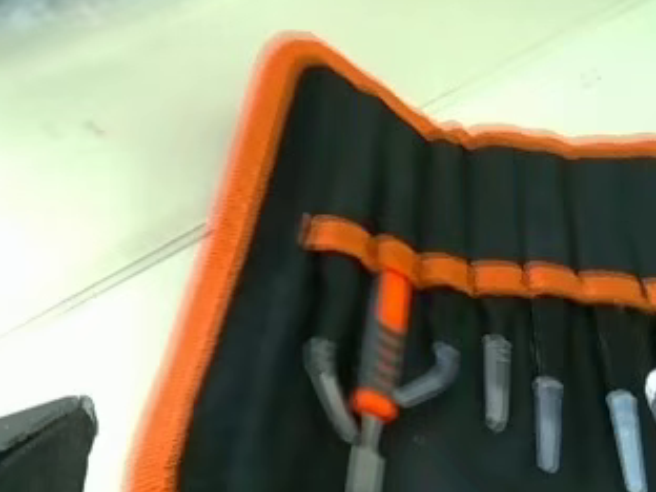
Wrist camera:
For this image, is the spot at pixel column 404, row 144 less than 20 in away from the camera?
Yep
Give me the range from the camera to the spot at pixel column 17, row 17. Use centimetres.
Roughly 28.9 cm
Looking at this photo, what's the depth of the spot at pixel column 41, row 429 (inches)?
Roughly 3.3 in
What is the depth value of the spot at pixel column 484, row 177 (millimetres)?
Roughly 256 mm
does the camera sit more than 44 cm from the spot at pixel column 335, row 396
Nope
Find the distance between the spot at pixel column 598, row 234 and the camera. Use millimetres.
Roughly 242 mm
